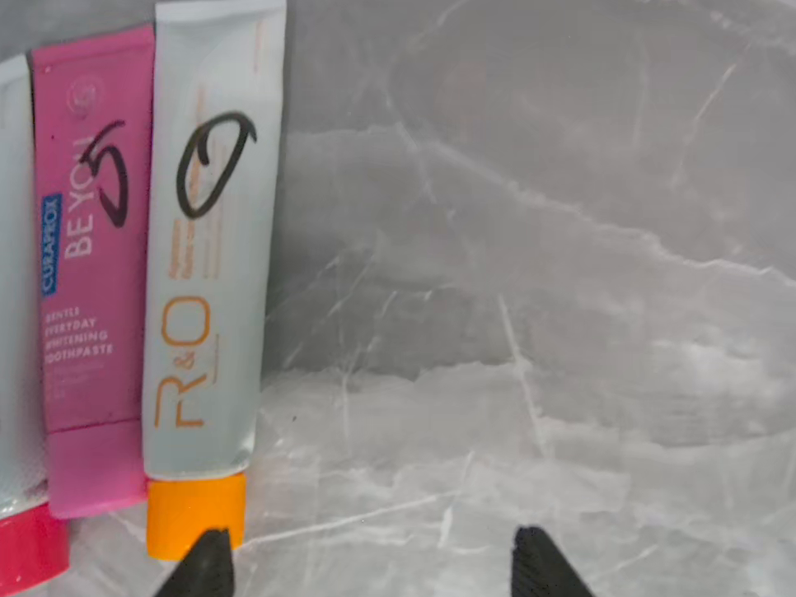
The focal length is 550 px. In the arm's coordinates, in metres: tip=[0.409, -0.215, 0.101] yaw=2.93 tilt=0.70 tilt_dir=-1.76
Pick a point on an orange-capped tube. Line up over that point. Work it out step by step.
Orange-capped tube: at (206, 259)
Going straight down, the gripper lands at: (389, 472)
Error right in the picture ≈ -0.055 m
Error up in the picture ≈ 0.061 m
Picture right, in the arm's axes = (cos(yaw), sin(yaw)) = (cos(2.93), sin(2.93)) = (-0.978, 0.210)
Picture up, in the arm's axes = (-sin(yaw), cos(yaw)) = (-0.210, -0.978)
Move = error right × picture right + error up × picture up = -0.055 × (-0.978, 0.210) + 0.061 × (-0.210, -0.978) = (0.041, -0.071) m
Goal = tip + move = (0.409, -0.215) + (0.041, -0.071) = (0.450, -0.286) m
Distance to move = √(0.041² + (-0.071)²) = 0.082 m
Already lined up (within 0.02 m)? 0.082 ≥ 0.02, so no
